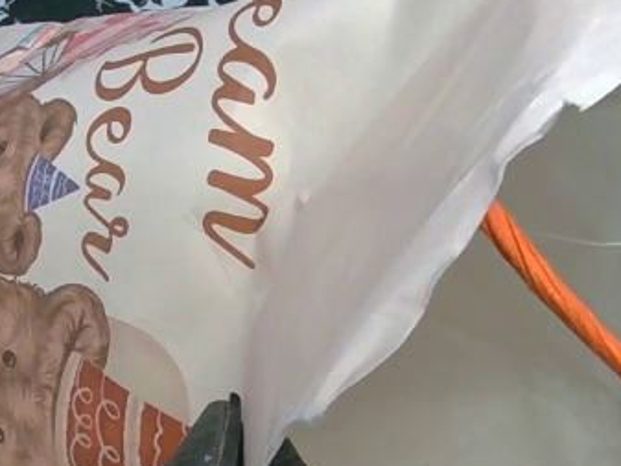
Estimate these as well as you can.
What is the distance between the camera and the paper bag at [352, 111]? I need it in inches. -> 5.5 in from the camera.
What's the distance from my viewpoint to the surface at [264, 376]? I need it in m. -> Depth: 0.127 m.
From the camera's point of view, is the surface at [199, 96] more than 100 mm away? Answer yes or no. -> yes
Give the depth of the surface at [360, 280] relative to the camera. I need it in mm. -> Looks like 110 mm.
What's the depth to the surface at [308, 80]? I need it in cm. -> Close to 14.4 cm.
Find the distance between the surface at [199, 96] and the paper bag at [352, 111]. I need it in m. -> My estimate is 0.030 m.
